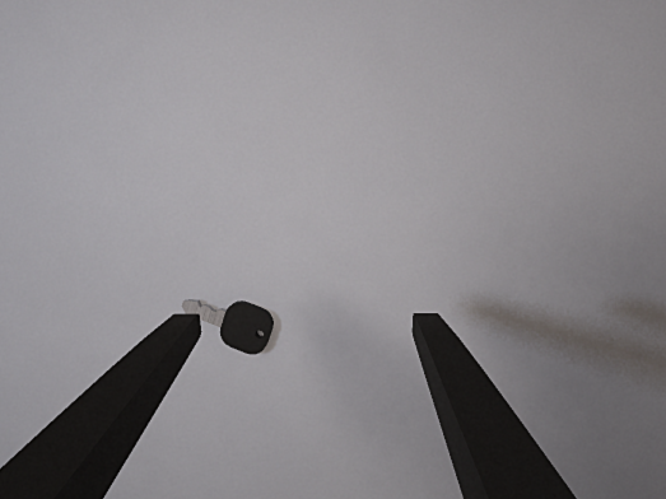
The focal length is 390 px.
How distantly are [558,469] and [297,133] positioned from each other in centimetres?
19.6

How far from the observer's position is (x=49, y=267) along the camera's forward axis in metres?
0.201

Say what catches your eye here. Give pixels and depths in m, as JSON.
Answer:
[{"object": "key", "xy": [236, 323], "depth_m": 0.190}]

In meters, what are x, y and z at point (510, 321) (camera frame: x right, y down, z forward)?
(0.079, 0.032, 0.176)

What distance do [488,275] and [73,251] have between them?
0.198m

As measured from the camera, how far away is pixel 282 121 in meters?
0.170

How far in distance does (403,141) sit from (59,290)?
0.607ft

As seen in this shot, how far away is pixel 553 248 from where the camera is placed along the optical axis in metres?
0.167

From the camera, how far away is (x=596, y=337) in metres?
0.172

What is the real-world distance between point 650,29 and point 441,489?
0.218m

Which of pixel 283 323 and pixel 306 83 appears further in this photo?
pixel 283 323

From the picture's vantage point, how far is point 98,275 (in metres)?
0.198

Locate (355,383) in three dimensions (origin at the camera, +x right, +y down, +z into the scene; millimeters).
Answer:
(11, 64, 192)

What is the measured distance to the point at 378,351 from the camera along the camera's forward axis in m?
0.187

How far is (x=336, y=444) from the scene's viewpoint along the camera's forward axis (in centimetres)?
20.0

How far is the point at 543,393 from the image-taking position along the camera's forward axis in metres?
0.181
